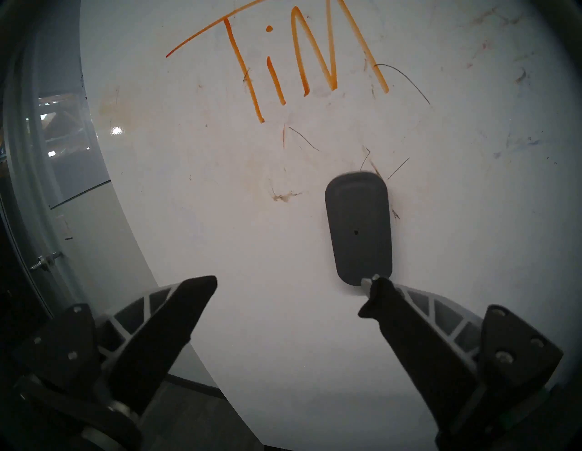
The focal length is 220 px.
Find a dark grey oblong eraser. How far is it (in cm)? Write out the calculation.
Position in the image: (356, 196)
Edge pixels: (330, 232), (390, 224)
Size in the image = sqrt((390 - 330)^2 + (232 - 224)^2) = 61 px
True size ≈ 5.8 cm
Depth = focal length * true size / size in the image = 220 * 5.8 / 61 = 20.9 cm
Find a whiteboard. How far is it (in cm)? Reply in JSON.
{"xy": [221, 196], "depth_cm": 27.3}
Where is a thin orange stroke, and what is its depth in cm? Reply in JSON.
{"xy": [233, 43], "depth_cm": 20.1}
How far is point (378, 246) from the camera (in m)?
0.22
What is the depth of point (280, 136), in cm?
22.6
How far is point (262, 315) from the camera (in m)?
0.33
